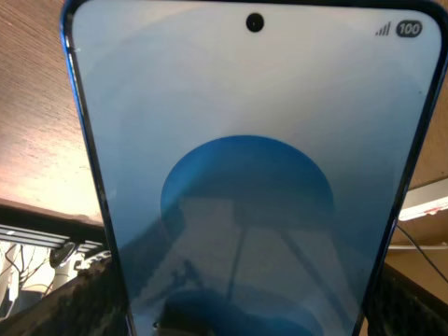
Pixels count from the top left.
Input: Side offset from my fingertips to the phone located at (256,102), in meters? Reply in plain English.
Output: Maybe 0.002 metres right.
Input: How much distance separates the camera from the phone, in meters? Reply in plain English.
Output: Approximately 0.066 metres.
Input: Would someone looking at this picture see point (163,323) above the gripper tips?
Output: No.
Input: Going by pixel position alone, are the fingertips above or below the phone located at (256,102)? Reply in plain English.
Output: The fingertips appear below the phone located at (256,102) in the photo.
